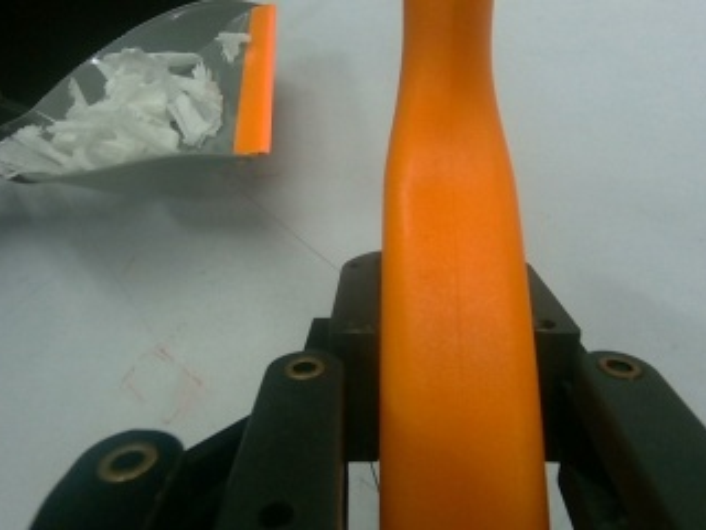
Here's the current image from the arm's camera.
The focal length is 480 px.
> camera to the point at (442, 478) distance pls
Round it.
7 cm, roughly.
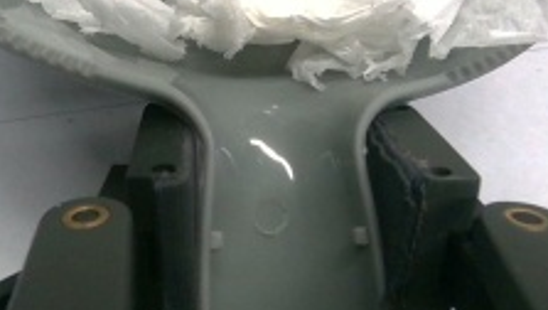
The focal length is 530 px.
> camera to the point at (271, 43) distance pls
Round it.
10 cm, roughly.
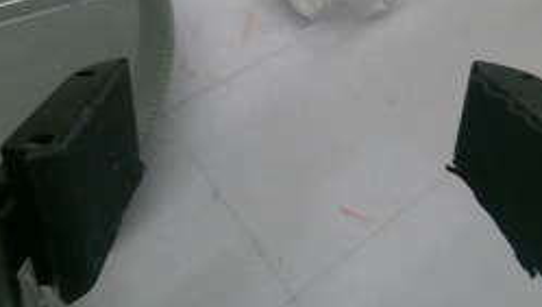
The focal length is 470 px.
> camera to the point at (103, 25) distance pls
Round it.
21 cm, roughly.
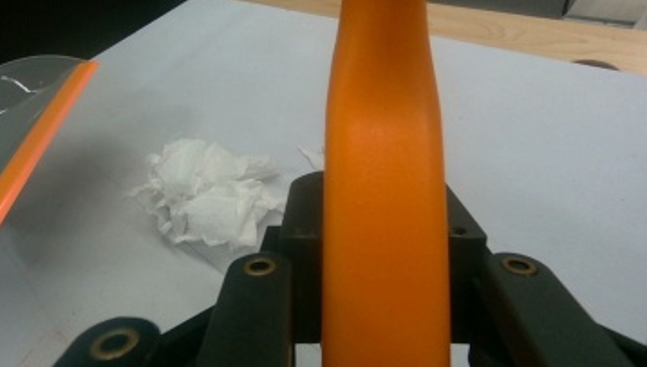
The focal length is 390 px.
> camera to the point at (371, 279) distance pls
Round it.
7 cm, roughly.
